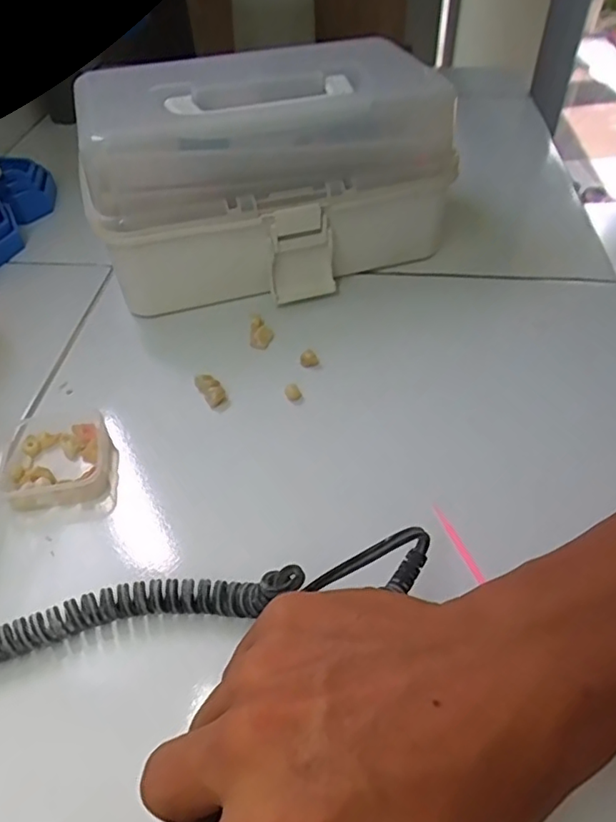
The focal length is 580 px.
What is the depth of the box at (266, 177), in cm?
41.6
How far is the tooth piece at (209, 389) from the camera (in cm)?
36.5
